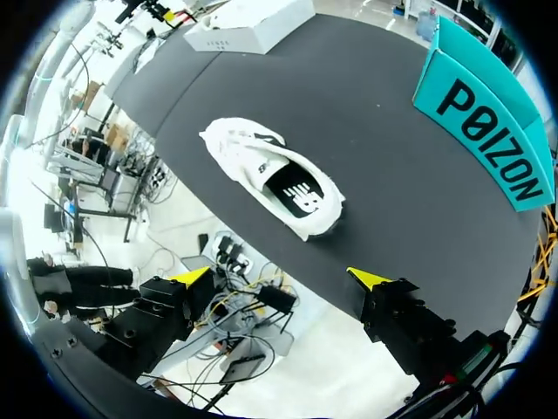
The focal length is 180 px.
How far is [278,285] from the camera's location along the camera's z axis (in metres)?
0.944

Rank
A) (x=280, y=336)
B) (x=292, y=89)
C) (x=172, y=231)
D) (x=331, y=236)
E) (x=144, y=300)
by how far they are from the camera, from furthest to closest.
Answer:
(x=172, y=231)
(x=280, y=336)
(x=292, y=89)
(x=331, y=236)
(x=144, y=300)

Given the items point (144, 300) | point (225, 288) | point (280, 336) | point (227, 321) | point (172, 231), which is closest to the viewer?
point (144, 300)

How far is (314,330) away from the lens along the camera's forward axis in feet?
3.116

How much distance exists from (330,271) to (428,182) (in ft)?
0.760

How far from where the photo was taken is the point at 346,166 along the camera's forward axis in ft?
0.945

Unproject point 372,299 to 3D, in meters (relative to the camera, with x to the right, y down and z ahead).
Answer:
(0.046, 0.047, 0.075)

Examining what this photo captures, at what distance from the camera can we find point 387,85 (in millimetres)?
278

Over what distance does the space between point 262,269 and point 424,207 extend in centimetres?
88.0

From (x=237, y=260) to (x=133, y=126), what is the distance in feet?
7.638

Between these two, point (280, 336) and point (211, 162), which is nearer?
point (211, 162)

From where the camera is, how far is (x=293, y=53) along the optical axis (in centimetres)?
35.0

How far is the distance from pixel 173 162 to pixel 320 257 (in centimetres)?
40.8

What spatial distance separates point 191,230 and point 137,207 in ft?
2.848

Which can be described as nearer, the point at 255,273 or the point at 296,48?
the point at 296,48

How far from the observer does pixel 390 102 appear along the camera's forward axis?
0.275 meters

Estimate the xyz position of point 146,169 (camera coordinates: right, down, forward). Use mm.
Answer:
(-1323, -359, 1454)

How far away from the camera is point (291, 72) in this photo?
34.2cm

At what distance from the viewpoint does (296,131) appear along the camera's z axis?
0.321 metres

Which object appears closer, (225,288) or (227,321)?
(227,321)

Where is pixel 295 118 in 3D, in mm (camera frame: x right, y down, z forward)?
(28, -168, 325)

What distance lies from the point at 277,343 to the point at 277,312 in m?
0.196

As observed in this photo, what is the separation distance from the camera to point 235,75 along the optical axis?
1.273ft
